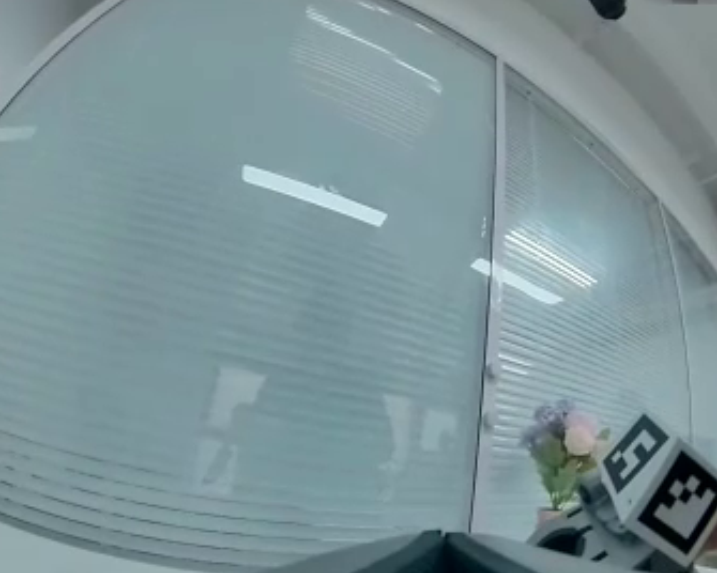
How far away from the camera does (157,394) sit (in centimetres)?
42.1

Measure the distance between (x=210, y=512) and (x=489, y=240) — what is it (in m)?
0.727

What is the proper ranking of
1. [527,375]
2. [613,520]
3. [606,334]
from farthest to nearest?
1. [606,334]
2. [527,375]
3. [613,520]

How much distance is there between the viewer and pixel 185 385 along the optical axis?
1.431 ft

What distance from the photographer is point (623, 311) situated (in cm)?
80.5

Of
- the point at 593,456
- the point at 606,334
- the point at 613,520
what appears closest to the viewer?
the point at 613,520

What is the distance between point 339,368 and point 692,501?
46.6cm

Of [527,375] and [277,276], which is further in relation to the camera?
[527,375]

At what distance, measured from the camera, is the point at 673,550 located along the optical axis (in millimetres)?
88

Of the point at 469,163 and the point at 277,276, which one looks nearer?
the point at 277,276

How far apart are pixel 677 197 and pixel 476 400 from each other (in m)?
2.154

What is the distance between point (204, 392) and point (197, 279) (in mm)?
169

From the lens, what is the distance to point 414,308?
1.899 feet

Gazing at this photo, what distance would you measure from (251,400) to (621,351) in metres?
0.969

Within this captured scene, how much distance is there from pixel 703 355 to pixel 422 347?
59.32 inches

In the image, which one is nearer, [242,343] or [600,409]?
[242,343]

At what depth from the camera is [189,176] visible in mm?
560

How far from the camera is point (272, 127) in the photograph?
648mm

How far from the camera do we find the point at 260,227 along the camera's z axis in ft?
1.835

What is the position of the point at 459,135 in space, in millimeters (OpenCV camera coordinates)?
(241, -402, 813)

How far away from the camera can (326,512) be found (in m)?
0.408

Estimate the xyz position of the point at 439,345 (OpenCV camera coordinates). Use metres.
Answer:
(0.145, 0.104, 0.564)

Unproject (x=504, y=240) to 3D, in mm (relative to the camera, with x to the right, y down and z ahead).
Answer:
(331, -120, 715)
